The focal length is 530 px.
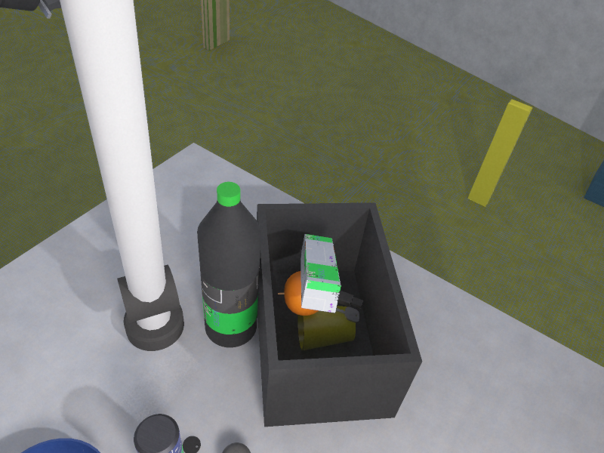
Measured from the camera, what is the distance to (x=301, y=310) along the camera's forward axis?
78.9 cm

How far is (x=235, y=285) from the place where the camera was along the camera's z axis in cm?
74.9

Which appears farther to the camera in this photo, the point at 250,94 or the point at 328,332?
the point at 250,94

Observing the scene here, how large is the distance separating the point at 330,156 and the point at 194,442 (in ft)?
5.56

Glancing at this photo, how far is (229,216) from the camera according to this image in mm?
682

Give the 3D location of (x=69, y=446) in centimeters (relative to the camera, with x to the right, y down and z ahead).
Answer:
(-30.9, 29.3, 69.9)

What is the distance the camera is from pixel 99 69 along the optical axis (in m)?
0.44

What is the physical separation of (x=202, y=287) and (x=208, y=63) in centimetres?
222.4

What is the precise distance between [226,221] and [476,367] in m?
0.50

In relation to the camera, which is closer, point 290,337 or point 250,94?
point 290,337

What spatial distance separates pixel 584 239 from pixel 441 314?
1427 millimetres

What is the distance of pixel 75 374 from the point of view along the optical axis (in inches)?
31.87

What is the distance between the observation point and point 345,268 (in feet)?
3.25

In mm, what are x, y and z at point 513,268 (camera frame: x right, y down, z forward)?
(778, 155, 1938)

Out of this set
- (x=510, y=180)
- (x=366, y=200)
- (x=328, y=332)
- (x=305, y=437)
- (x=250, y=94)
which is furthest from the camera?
(x=250, y=94)

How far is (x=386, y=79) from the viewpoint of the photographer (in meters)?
2.81

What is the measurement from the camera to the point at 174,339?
85.1 centimetres
